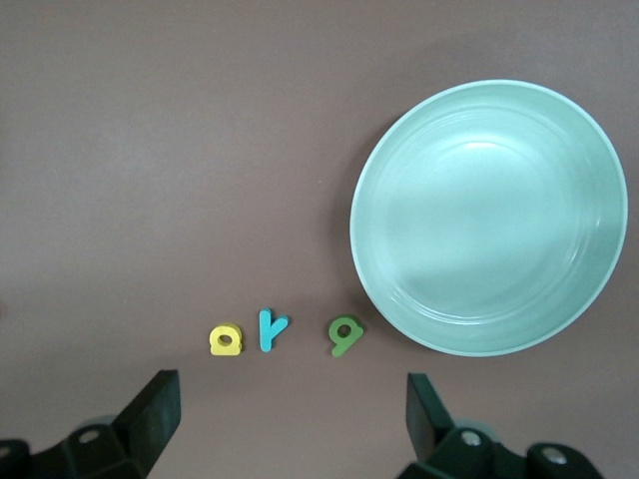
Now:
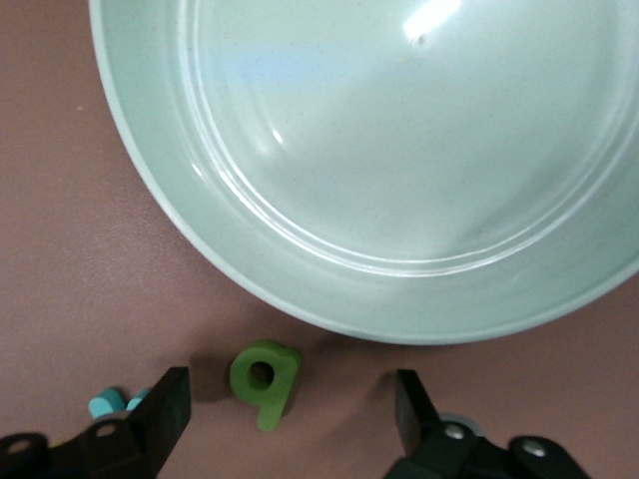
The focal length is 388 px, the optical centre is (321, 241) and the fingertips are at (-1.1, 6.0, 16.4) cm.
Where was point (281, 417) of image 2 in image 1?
[343, 353]
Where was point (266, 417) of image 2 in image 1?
[337, 350]
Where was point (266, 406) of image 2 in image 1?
[339, 345]
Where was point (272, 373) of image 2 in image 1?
[349, 332]
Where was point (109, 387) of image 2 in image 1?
[268, 307]
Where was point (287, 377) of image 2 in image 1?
[355, 336]
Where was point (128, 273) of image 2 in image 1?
[304, 246]
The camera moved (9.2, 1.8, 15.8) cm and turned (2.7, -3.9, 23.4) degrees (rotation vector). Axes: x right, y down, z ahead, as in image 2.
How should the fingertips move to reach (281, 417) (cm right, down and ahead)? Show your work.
Match in image 1: (343, 353)
Lens distortion: small
Corrected for the turn = (343, 353) rotated by (-2.7, 3.9, -23.4) degrees = (417, 350)
Parallax in x = 417 - 281 = 136 px
Pixels from centre = 417 - 321 = 96 px
Depth = (focal length * move right - pixels from centre * move ahead) / parallax = (388 * 9.2 - 96 * 15.8) / 136 = (3569.6 - 1516.8) / 136 = 2052.8 / 136 = 15.1 cm
Right of the camera = (x - centre x) * depth / focal length = (281 - 321) * 15.1 / 388 = -1.6 cm
Down from the camera = (y - centre y) * depth / focal length = (417 - 241) * 15.1 / 388 = 6.8 cm
Offset = (right, down, depth) - fingertips = (-1.6, 6.8, 15.1) - (-1.1, 6.0, 16.4) = (-0.5, 0.8, -1.3) cm
Between the fingers? yes
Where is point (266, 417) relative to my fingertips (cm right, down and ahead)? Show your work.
Match in image 1: (337, 350)
Lens distortion: small
Corrected for the turn = (337, 350) rotated by (-2.7, 3.9, -23.4) degrees = (410, 349)
Parallax in x = 410 - 266 = 144 px
Pixels from centre = 410 - 321 = 89 px
Depth = (focal length * move right - pixels from centre * move ahead) / parallax = (388 * 9.2 - 89 * 15.8) / 144 = (3569.6 - 1406.2) / 144 = 2163.4 / 144 = 15.0 cm
Right of the camera = (x - centre x) * depth / focal length = (266 - 321) * 15.0 / 388 = -2.1 cm
Down from the camera = (y - centre y) * depth / focal length = (417 - 241) * 15.0 / 388 = 6.8 cm
Offset = (right, down, depth) - fingertips = (-2.1, 6.8, 15.0) - (-1.1, 6.0, 16.4) = (-1.0, 0.8, -1.4) cm
Between the fingers? yes
